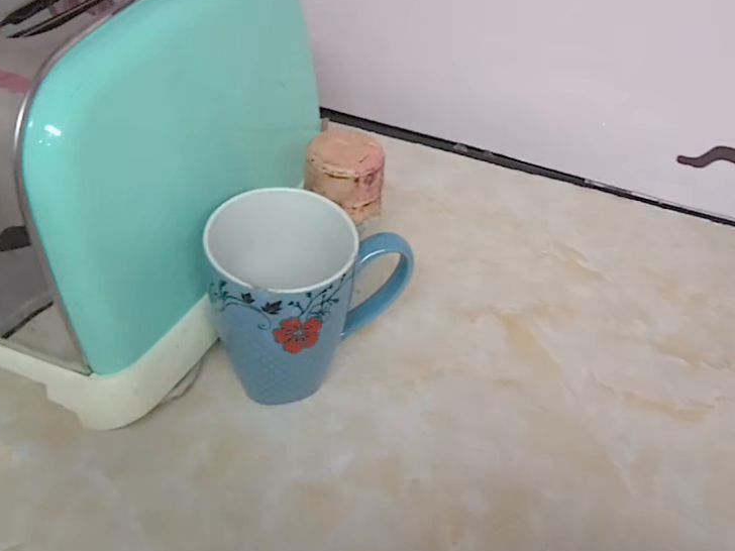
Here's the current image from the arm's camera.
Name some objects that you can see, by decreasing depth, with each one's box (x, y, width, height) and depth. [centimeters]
1. blue floral mug: [203, 188, 211, 217]; 40.4 cm
2. small pink box: [304, 128, 81, 97]; 39.8 cm

